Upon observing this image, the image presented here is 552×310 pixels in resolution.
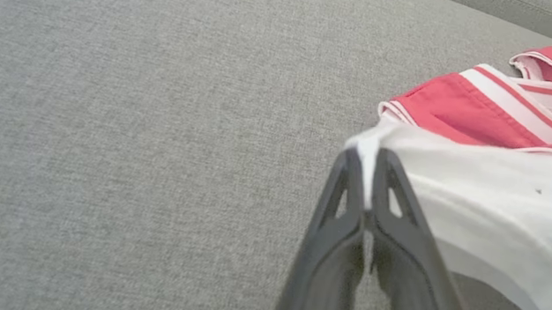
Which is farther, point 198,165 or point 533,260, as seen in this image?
point 198,165

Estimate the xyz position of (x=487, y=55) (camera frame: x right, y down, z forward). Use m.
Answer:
(0.156, -0.074, 0.295)

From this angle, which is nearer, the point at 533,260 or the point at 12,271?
the point at 533,260

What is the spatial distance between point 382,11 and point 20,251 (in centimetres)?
25.6

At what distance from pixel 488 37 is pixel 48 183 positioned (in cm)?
30.9

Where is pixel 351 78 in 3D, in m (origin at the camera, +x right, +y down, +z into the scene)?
(0.043, -0.044, 0.242)

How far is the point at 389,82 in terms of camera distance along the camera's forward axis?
24.7cm

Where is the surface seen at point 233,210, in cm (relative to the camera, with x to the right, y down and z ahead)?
(-1.6, 2.2, 18.1)

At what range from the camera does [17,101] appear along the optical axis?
19.6cm

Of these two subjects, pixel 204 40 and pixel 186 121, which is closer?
pixel 186 121

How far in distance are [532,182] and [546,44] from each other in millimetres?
289

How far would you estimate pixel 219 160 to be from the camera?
19.4 centimetres

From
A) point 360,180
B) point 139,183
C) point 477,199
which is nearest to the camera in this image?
point 360,180

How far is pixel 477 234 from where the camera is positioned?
113 millimetres

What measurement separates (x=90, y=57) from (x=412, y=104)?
15.6cm

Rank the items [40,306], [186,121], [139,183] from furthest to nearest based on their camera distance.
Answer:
1. [186,121]
2. [139,183]
3. [40,306]

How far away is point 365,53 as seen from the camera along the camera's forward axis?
0.262 meters

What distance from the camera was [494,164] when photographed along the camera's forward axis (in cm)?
12.2

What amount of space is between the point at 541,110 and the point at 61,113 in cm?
23.4

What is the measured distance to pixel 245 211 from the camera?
0.181 meters

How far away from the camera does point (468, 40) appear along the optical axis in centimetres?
30.5

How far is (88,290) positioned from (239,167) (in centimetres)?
6.9

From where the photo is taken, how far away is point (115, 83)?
210mm
